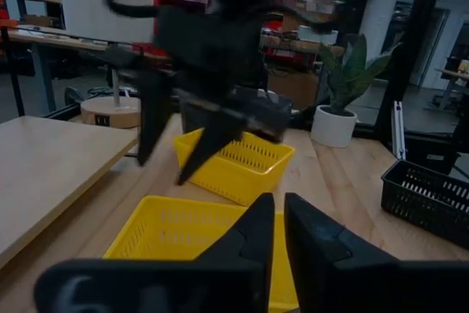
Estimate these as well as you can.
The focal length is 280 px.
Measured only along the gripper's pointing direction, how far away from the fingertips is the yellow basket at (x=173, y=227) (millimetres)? Along the gripper's pointing direction, the yellow basket at (x=173, y=227) lies ahead of the fingertips by 155mm.
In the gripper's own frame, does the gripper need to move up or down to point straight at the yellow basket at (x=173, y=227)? In the gripper frame, pointing straight at the yellow basket at (x=173, y=227) requires the gripper to move down.
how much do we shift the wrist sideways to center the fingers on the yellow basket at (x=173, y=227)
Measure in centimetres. The off-center distance of the yellow basket at (x=173, y=227) from the gripper centerline is 9.9cm to the left.
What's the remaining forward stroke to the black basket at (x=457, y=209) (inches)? Moving straight along its axis, the tool tip reaches the level of the black basket at (x=457, y=209) after 8.9in.
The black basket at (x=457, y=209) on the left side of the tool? no
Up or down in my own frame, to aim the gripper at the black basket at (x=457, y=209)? To aim directly at the black basket at (x=457, y=209), the end effector must shift, in its own frame, down.
